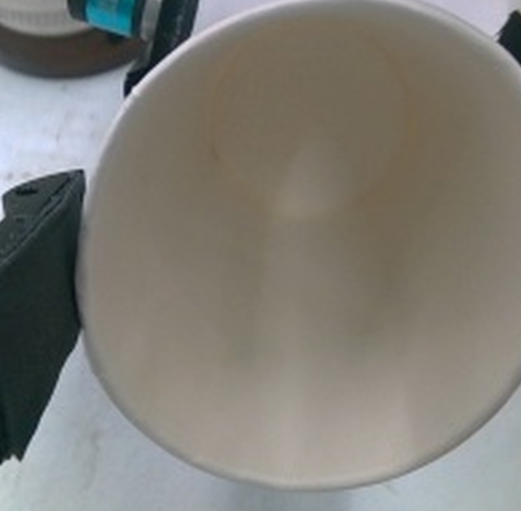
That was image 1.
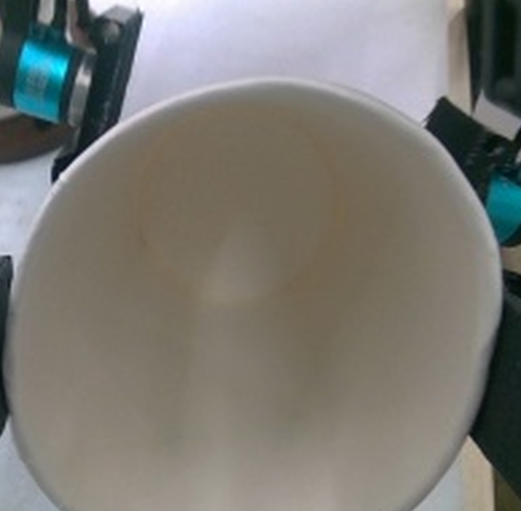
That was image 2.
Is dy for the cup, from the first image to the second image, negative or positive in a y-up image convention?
negative

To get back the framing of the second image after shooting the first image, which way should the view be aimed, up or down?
up

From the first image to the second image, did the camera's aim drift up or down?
up

